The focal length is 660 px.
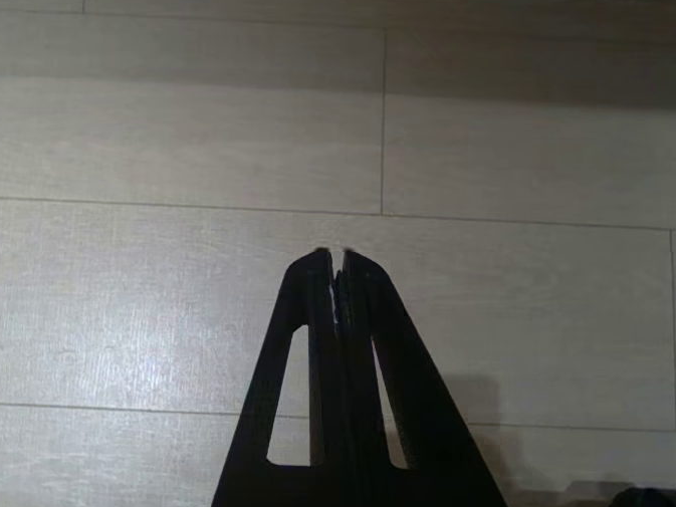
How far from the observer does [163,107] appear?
2.111 ft

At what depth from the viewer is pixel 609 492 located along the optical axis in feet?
2.027

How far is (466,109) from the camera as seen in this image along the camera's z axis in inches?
26.66

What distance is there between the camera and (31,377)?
0.577 meters

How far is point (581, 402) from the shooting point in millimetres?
632

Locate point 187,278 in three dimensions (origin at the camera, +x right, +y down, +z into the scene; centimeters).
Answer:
(-14.5, 2.3, 61.3)

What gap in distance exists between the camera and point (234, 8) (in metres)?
0.671

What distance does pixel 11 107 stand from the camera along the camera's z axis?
62.6cm

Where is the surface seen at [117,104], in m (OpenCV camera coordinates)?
(-0.220, -0.148, 0.639)

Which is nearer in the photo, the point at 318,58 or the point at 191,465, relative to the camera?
the point at 191,465

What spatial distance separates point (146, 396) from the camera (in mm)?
586

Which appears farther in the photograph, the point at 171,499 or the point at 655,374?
the point at 655,374

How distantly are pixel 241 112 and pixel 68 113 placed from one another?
0.171 metres

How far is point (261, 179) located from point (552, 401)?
1.148 ft

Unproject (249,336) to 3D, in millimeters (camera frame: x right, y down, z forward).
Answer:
(-84, 78, 606)

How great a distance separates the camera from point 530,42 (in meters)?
0.698

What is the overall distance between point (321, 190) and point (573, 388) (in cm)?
30.5

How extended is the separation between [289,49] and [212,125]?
0.111 m

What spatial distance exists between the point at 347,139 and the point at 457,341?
0.225m

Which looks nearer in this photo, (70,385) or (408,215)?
(70,385)

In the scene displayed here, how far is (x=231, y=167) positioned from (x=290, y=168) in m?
0.058
